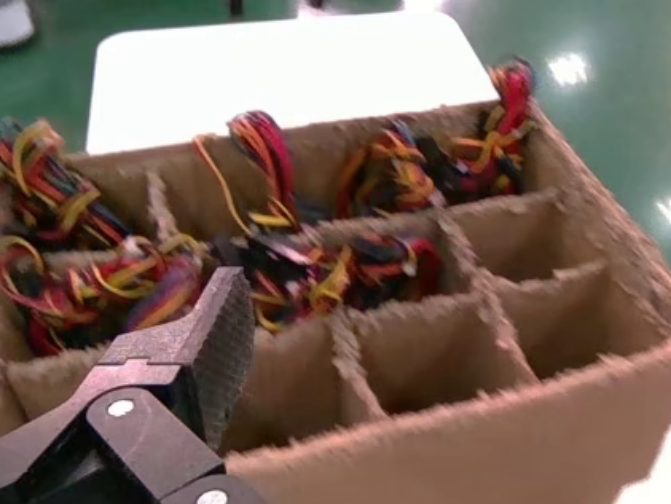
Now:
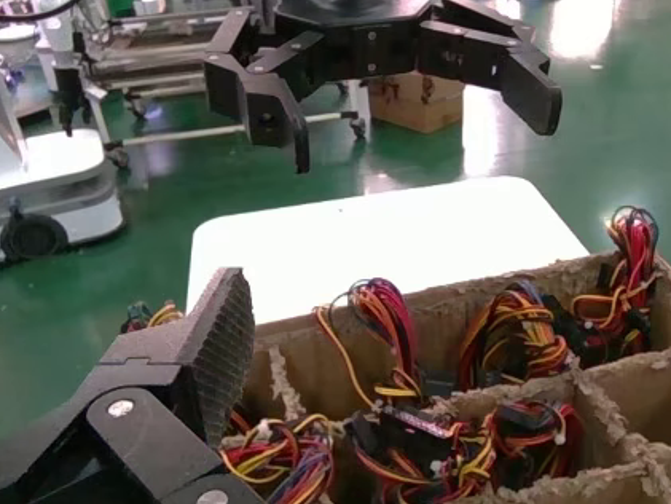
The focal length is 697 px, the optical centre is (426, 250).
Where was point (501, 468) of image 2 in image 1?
[356, 292]
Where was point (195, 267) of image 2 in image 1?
[98, 84]
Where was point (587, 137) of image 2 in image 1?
out of view
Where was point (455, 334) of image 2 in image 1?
[334, 168]
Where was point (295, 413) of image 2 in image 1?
[167, 234]
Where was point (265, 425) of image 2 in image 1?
[133, 243]
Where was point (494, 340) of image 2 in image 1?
[372, 176]
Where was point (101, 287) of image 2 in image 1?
[11, 100]
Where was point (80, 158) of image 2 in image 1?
out of view
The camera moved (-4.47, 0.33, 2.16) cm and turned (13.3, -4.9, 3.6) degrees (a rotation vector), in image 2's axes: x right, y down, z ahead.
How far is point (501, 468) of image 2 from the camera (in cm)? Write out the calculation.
Same point in image 1: (356, 292)
Lens distortion: small
With the camera's turn undone = (356, 292) rotated by (-13.3, 4.9, -3.6) degrees = (422, 462)
Disparity in x = 422 - 501 = -79 px
Pixels from centre = 422 - 426 = -4 px
Depth = (focal length · move right - pixels from centre · move ahead) / disparity = (697 · (-4.47) - (-4) · 2.16) / (-79) = (-3115.59 - (-8.64)) / (-79) = -3106.95 / (-79) = 39.3 cm
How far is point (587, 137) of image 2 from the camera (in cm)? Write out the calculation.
Same point in image 1: out of view, so can't triangulate
Estimated depth ≈ 306.0 cm
